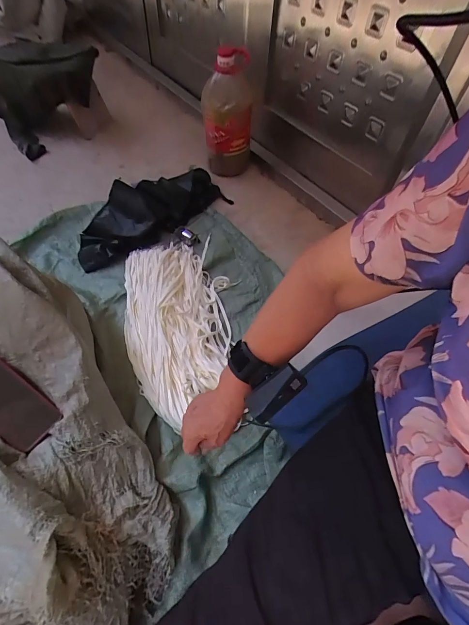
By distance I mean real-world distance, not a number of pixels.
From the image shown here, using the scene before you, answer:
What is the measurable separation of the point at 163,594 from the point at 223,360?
41.7cm

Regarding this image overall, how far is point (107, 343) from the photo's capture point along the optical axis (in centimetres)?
80.0

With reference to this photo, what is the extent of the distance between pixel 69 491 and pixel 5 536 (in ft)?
0.329

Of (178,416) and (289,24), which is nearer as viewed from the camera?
(178,416)

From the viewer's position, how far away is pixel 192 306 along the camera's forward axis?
856 millimetres

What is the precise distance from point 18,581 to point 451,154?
61.0 centimetres

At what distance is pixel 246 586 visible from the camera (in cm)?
30.7

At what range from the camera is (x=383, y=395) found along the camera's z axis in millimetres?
365

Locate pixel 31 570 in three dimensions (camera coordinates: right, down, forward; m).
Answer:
(-0.241, 0.307, 0.398)

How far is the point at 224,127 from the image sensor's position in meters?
1.057

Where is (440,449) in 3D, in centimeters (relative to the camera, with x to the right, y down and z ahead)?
(17.0, 11.3, 27.6)

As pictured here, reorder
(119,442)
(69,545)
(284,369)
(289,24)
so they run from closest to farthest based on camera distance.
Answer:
(284,369) < (69,545) < (119,442) < (289,24)

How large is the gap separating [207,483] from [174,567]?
149 mm

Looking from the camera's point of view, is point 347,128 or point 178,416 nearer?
point 178,416

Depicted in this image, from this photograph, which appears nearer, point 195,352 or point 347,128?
point 195,352

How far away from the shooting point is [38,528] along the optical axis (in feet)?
1.363

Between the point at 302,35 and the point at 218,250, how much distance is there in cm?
60.8

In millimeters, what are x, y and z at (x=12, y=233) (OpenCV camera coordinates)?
(-751, -266, 1133)

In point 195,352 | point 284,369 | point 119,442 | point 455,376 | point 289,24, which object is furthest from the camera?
point 289,24

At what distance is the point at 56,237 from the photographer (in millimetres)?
1001

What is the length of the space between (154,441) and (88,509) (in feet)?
0.549

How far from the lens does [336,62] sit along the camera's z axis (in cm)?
85.2

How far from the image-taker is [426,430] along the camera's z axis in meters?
0.289
